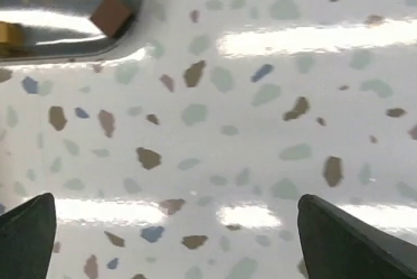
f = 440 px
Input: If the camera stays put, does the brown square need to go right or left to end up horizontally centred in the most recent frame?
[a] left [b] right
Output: [b] right
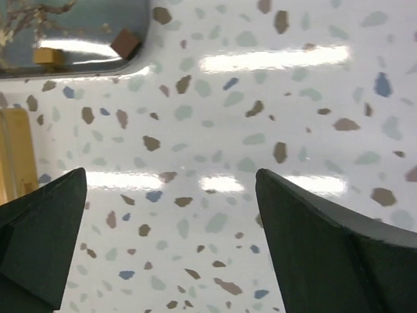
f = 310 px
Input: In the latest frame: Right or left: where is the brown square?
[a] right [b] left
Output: [b] left
